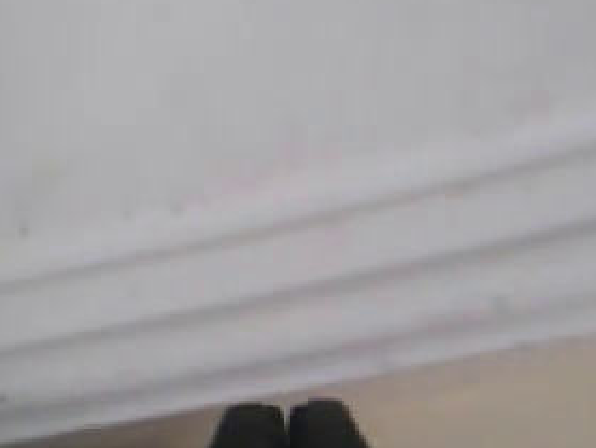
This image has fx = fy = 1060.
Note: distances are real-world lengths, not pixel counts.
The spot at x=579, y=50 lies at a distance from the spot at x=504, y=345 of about 44 mm.
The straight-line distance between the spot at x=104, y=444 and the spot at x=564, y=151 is 81 mm.
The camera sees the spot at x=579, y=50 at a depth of 153 mm.
